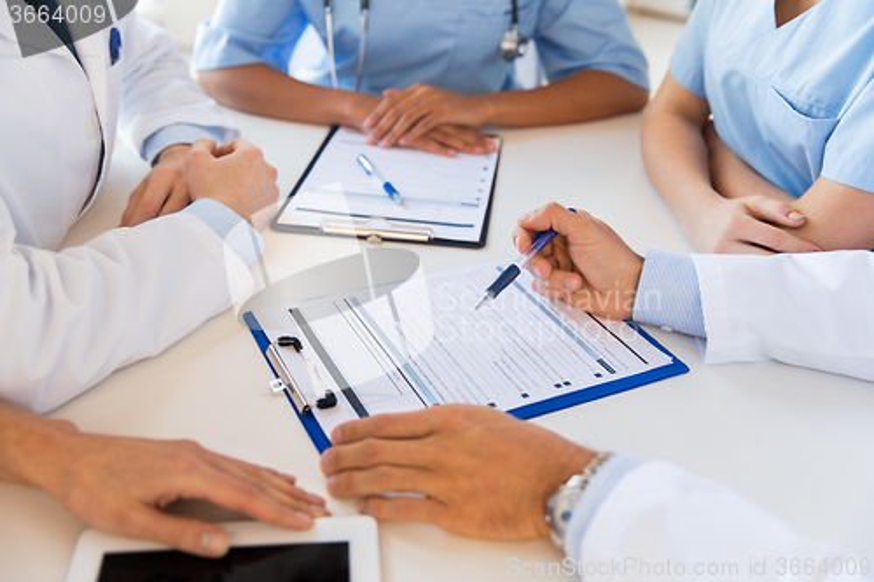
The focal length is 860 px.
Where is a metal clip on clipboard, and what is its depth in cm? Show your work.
Location: (376, 229)
Edges: (322, 224), (432, 235)
Span in pixels = sqrt((432 - 322)^2 + (235 - 224)^2) = 111 px
Physical span ≈ 10.5 cm
Depth = focal length * physical span / span in pixels = 860 * 10.5 / 111 = 81.4 cm
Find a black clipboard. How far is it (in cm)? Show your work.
Location: (380, 224)
Edges: (280, 208), (488, 226)
Span in pixels = sqrt((488 - 280)^2 + (226 - 208)^2) = 209 px
Physical span ≈ 19.8 cm
Depth = focal length * physical span / span in pixels = 860 * 19.8 / 209 = 81.5 cm
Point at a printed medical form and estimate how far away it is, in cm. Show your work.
Location: (455, 346)
Edges: (270, 339), (672, 360)
Span in pixels = sqrt((672 - 270)^2 + (360 - 339)^2) = 403 px
Physical span ≈ 32.0 cm
Depth = focal length * physical span / span in pixels = 860 * 32.0 / 403 = 68.3 cm
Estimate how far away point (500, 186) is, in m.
0.921
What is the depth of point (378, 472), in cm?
56.9
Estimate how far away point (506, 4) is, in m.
1.087
